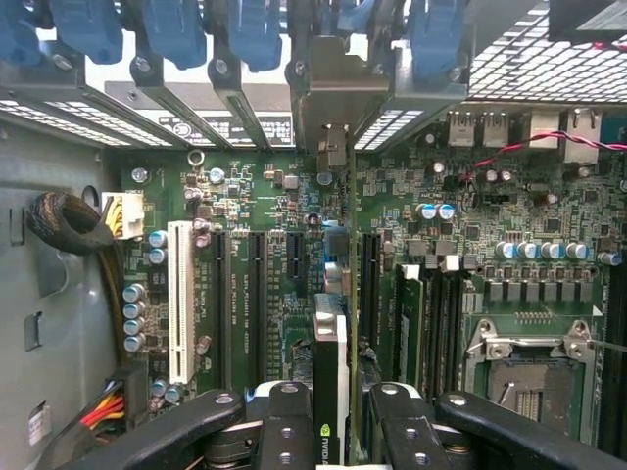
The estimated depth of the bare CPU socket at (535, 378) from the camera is 22 cm.
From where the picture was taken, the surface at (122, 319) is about 21 cm away.
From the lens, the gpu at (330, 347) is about 13 cm away.
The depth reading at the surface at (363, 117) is 13 cm.
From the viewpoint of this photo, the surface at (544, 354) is 22 cm away.
